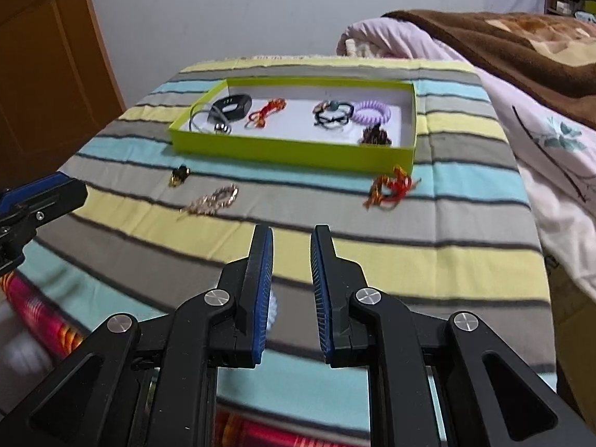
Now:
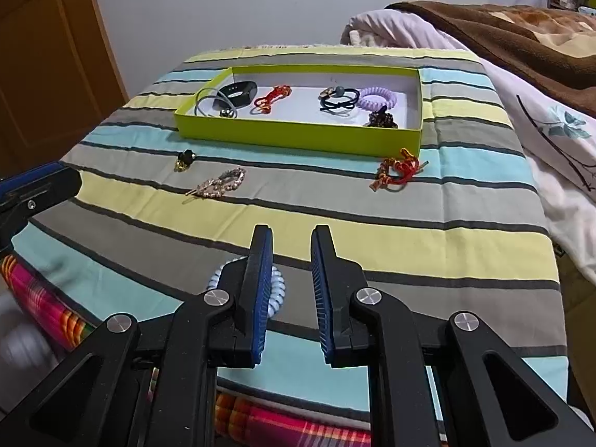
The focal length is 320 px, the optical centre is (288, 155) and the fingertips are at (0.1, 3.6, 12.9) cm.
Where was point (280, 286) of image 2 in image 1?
[273, 305]
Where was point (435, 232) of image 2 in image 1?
[426, 251]
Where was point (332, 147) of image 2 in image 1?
[326, 163]
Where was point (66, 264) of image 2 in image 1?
[61, 279]
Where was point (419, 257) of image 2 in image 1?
[409, 276]
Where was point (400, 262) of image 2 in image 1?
[390, 282]
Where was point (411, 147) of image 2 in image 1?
[404, 165]
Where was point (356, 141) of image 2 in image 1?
[349, 157]
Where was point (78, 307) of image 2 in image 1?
[75, 322]
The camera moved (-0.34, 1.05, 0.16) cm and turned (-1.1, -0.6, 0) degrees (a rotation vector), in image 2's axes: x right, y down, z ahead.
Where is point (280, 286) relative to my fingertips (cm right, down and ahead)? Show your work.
Match in image 1: (273, 305)
Lens distortion: too large to triangulate
Estimated depth ≈ 19.8 cm
Right of the camera ≈ -0.5 cm
Down from the camera ≈ 8.6 cm
Offset = (right, down, depth) - fingertips = (-0.5, 8.6, 19.8) - (0.1, 3.6, 12.9) = (-0.6, 5.0, 6.9) cm
Between the fingers? no
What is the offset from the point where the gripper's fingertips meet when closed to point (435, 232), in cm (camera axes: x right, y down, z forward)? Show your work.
Match in image 1: (426, 251)
Lens distortion: too large to triangulate
Estimated depth ≈ 22.0 cm
Right of the camera ≈ 11.2 cm
Down from the camera ≈ 5.9 cm
Offset = (right, down, depth) - fingertips = (11.2, 5.9, 22.0) - (0.1, 3.6, 12.9) = (11.1, 2.3, 9.1) cm
Between the fingers? no
